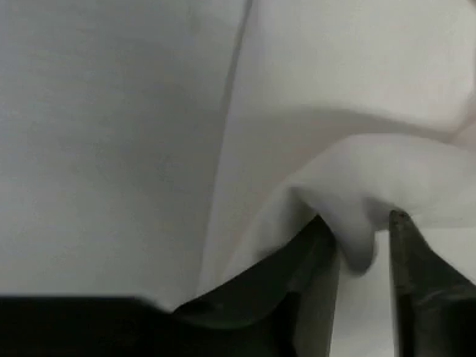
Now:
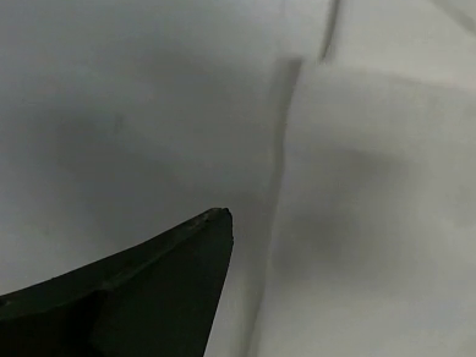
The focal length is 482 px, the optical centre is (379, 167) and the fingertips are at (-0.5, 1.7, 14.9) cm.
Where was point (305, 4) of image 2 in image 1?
out of view
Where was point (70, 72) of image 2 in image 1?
out of view
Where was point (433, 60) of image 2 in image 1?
[388, 14]
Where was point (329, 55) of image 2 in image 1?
[255, 11]
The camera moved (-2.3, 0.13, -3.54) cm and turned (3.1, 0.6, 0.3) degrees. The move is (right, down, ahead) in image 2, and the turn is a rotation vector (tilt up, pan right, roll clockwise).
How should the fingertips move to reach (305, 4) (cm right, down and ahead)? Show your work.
In image 1: out of view, so can't triangulate
Estimated depth ~ 18.5 cm
Right of the camera = (x - centre x) * depth / focal length = (305 - 379) * 18.5 / 482 = -2.8 cm
Down from the camera = (y - centre y) * depth / focal length = (4 - 167) * 18.5 / 482 = -6.3 cm
Offset = (right, down, depth) - fingertips = (-2.8, -6.3, 18.5) - (-0.5, 1.7, 14.9) = (-2.3, -8.0, 3.6) cm
If I closed now, would that point be between the fingertips? no
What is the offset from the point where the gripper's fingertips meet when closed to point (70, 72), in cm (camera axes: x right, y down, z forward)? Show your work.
In image 1: out of view, so can't triangulate
Estimated depth ~ 16.6 cm
Right of the camera ~ -10.8 cm
Down from the camera ~ -3.3 cm
Offset = (right, down, depth) - fingertips = (-10.8, -3.3, 16.6) - (-0.5, 1.7, 14.9) = (-10.3, -5.0, 1.7) cm
If I closed now, would that point be between the fingertips? no
